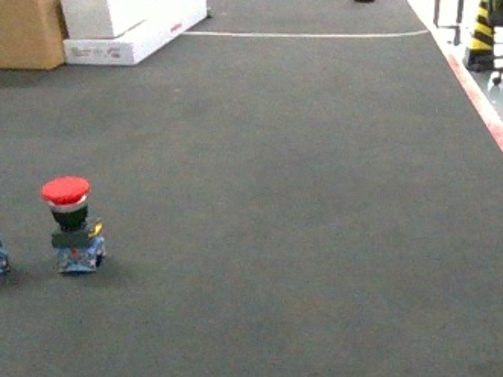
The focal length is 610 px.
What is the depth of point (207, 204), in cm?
66.2
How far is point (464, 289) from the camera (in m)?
0.521
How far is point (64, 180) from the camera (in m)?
0.510
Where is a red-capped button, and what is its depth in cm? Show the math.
Location: (63, 192)
Edges: (41, 191), (87, 191)
Span in pixels = 87 - 41 = 46 px
True span ≈ 3.6 cm
Depth = focal length · true span / span in pixels = 610 · 3.6 / 46 = 47.7 cm
